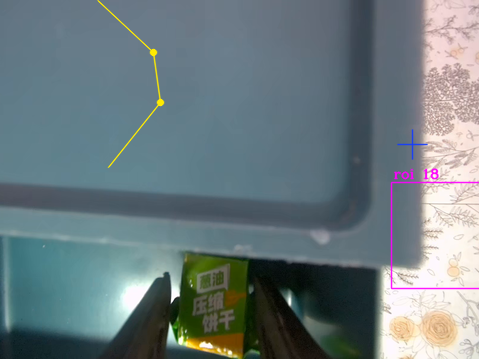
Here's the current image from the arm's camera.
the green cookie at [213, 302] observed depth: 8.5 cm
